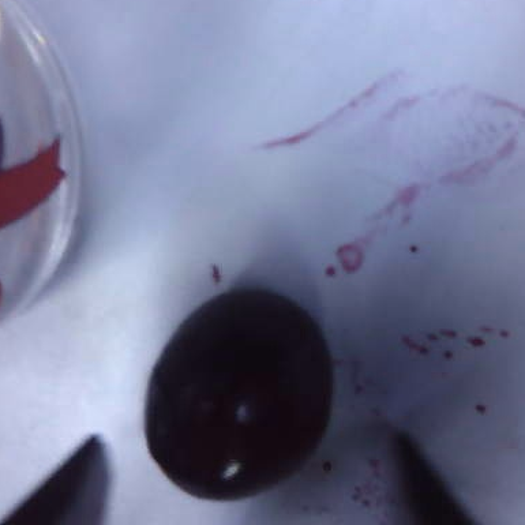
**How far should the jaws open to grab the cherry at column 242, row 392?
1) 2.7 cm
2) 4.9 cm
3) 1.5 cm**
1)

**Need depth of the table at column 437, row 143 from the camera.
1) 6.5 cm
2) 9.6 cm**
2)

